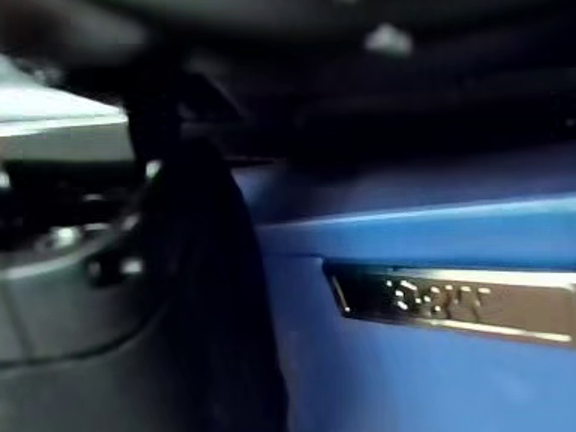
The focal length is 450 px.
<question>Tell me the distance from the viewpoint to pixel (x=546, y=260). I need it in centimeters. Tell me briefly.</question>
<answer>The photo places pixel (x=546, y=260) at a depth of 5.8 cm.</answer>
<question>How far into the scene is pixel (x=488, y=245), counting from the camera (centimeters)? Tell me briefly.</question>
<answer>Along the camera's viewing axis, pixel (x=488, y=245) is 6.2 cm out.</answer>
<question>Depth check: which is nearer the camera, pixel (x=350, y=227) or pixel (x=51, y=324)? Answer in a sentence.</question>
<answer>Comparing how far pixel (x=350, y=227) and pixel (x=51, y=324) are from the camera, the nearer is pixel (x=51, y=324).</answer>
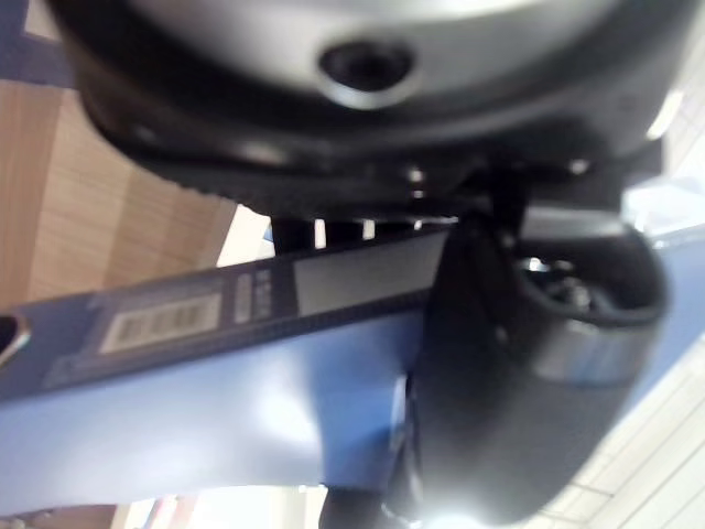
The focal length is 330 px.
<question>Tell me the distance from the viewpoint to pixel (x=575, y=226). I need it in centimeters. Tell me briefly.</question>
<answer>The photo places pixel (x=575, y=226) at a depth of 5.4 cm.</answer>
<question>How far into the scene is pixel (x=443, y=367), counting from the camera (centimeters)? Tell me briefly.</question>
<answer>Along the camera's viewing axis, pixel (x=443, y=367) is 6.7 cm out.</answer>
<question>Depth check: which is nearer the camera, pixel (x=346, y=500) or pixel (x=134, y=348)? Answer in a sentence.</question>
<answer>Comparing how far pixel (x=346, y=500) and pixel (x=134, y=348) are from the camera, the nearer is pixel (x=134, y=348).</answer>
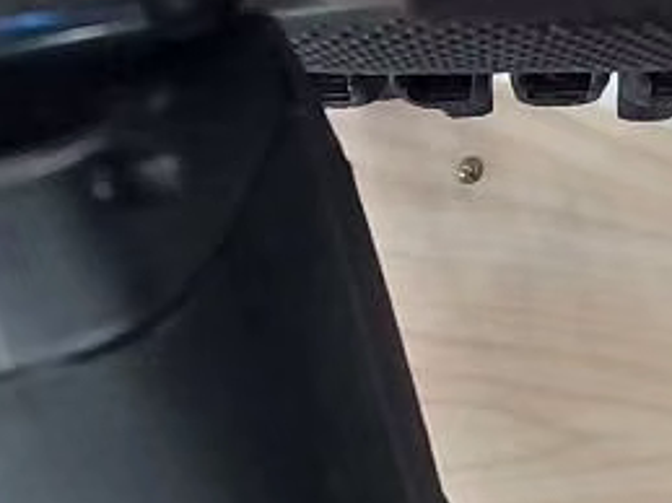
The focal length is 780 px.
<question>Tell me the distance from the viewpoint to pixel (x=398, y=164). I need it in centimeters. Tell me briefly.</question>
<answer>The photo places pixel (x=398, y=164) at a depth of 21.8 cm.</answer>
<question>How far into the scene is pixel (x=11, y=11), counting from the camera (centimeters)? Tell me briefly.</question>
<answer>Along the camera's viewing axis, pixel (x=11, y=11) is 5.3 cm out.</answer>
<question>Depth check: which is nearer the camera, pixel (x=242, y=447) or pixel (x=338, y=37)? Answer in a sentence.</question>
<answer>Comparing how far pixel (x=242, y=447) and pixel (x=338, y=37) are from the camera, the nearer is pixel (x=242, y=447).</answer>
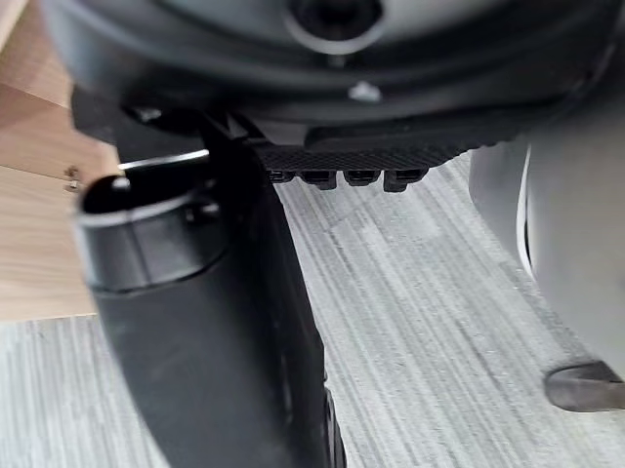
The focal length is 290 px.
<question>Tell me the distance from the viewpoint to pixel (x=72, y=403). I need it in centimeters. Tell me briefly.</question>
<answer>The photo places pixel (x=72, y=403) at a depth of 118.9 cm.</answer>
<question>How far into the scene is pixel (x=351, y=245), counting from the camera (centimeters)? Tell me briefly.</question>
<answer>Along the camera's viewing axis, pixel (x=351, y=245) is 70.2 cm out.</answer>
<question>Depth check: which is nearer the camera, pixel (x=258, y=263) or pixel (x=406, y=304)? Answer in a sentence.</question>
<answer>Comparing how far pixel (x=258, y=263) and pixel (x=406, y=304) are from the camera, the nearer is pixel (x=258, y=263).</answer>
